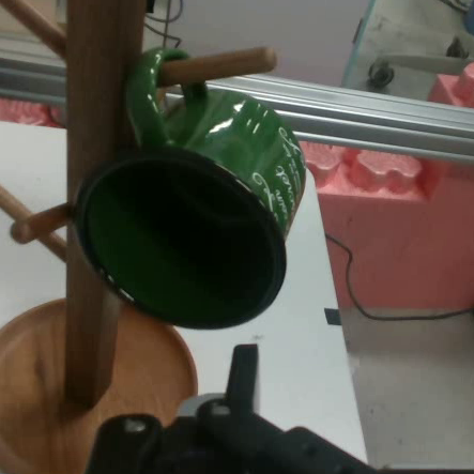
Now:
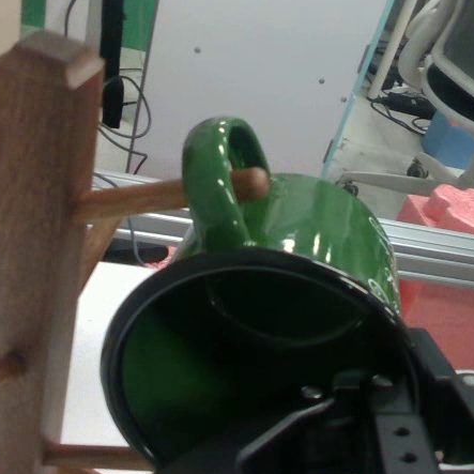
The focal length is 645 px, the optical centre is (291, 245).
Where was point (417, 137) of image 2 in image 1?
[460, 15]
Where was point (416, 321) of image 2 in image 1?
[441, 199]
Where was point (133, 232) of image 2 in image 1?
hidden
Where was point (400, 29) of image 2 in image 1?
out of view
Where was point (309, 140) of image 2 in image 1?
[340, 21]
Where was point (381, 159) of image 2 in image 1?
[419, 39]
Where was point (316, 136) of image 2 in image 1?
[346, 16]
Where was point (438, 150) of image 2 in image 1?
out of view
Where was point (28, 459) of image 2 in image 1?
[101, 283]
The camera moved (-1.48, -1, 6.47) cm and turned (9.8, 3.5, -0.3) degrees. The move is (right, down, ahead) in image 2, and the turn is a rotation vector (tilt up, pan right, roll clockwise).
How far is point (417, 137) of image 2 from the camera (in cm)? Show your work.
In image 1: (460, 15)
Lens distortion: small
Corrected for the turn = (460, 15) rotated by (-9.8, -3.5, 0.3) degrees = (413, 136)
Disparity in x = 413 - 417 = -4 px, too small to triangulate
Estimated depth ~ 282.8 cm
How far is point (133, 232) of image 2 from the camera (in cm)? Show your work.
In image 1: hidden, so can't triangulate
Estimated depth ~ 75.9 cm
